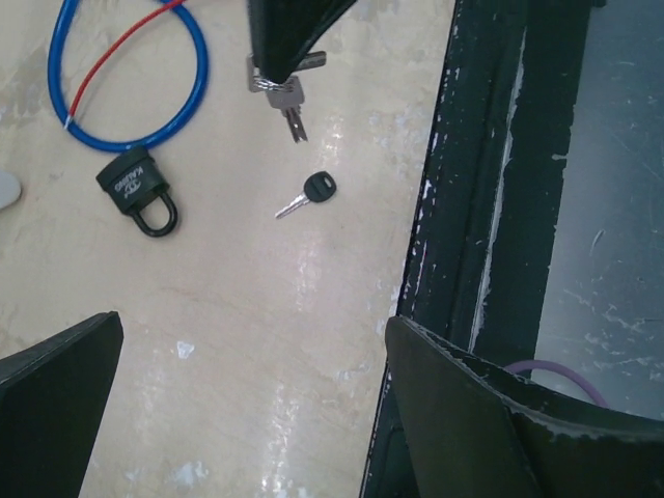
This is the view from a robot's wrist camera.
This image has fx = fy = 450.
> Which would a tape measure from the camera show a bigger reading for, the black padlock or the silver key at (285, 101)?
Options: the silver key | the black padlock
the black padlock
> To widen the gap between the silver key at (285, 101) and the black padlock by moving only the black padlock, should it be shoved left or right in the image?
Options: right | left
left
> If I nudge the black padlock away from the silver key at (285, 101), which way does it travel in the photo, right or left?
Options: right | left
left
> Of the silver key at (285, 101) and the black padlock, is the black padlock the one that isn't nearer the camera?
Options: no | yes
yes
